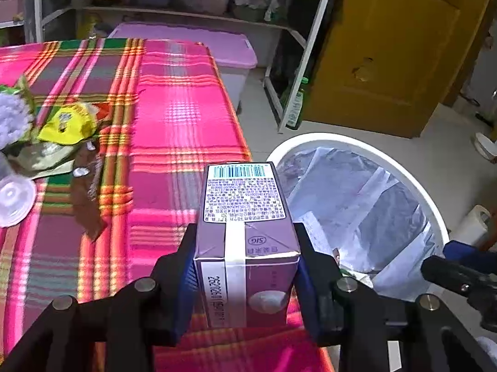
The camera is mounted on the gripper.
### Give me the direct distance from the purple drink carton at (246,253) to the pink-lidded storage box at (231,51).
around 95.8 centimetres

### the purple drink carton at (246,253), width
around 3.7 centimetres

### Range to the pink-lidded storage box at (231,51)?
around 95.6 centimetres

